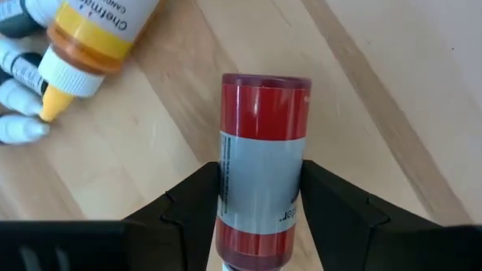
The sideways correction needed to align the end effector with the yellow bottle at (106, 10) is 67 millimeters left.
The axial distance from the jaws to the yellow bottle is 25 millimeters.
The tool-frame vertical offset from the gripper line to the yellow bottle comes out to 66 millimeters up.
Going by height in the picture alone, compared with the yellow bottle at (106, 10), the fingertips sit lower.
